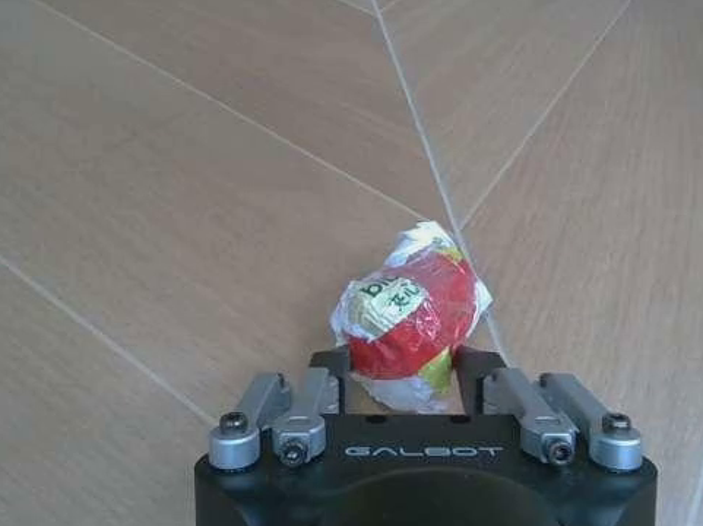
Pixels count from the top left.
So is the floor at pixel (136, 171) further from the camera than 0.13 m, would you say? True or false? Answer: True.
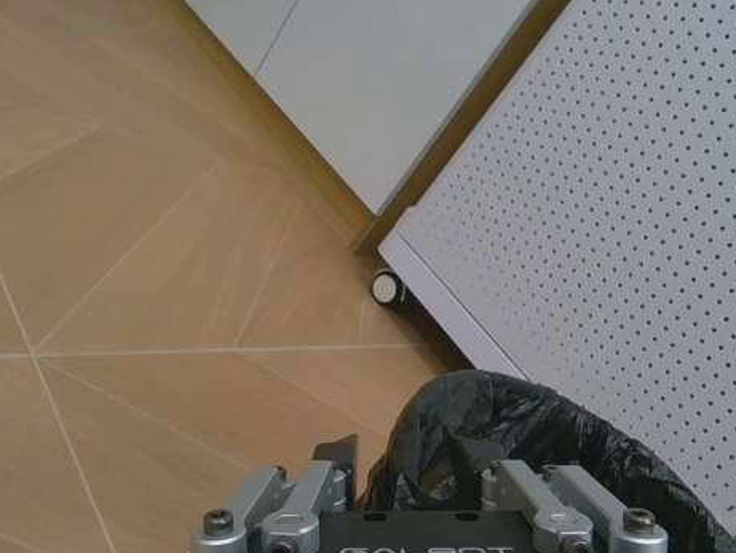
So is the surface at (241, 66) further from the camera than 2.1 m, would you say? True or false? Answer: False.
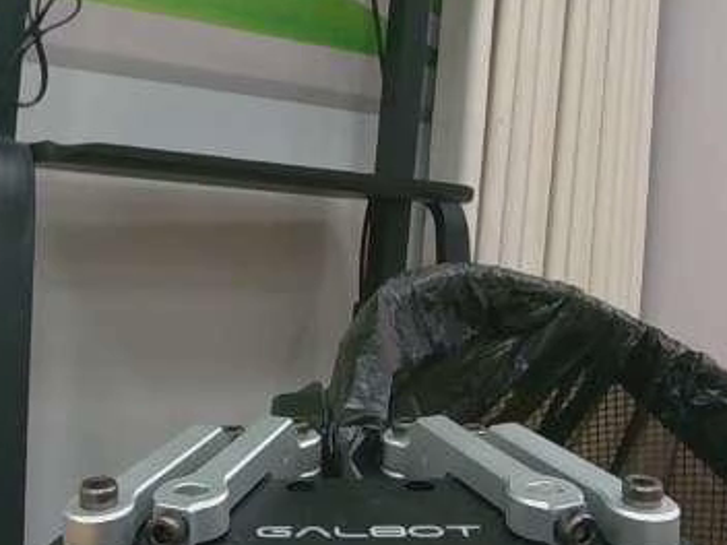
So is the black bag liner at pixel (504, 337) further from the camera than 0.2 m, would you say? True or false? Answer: True.
